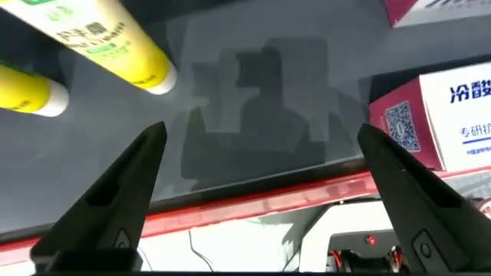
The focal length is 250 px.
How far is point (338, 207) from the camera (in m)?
0.844
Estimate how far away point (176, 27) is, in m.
0.205
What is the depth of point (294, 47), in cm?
19.1
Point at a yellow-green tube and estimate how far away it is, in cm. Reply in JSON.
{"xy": [103, 44], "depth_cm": 12.6}
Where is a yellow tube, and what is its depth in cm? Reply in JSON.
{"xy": [31, 93], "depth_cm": 17.5}
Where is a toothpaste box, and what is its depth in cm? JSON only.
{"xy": [453, 107], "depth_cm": 12.2}
